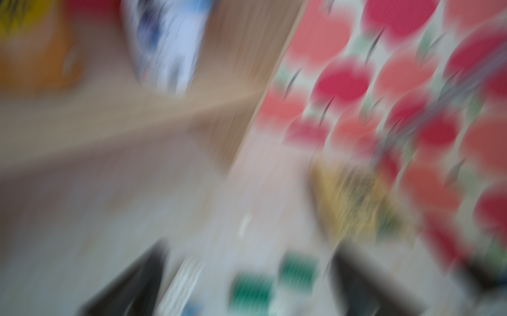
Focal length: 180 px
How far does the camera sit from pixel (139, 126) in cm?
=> 16.7 centimetres
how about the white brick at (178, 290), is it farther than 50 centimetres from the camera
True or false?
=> false
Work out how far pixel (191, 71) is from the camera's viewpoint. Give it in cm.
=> 19.9 centimetres
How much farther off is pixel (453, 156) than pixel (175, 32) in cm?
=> 41.4 centimetres
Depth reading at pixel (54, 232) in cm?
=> 26.0 centimetres
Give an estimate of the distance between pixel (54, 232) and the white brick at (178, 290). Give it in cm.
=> 19.8 centimetres
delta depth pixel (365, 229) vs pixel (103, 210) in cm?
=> 11.4 centimetres
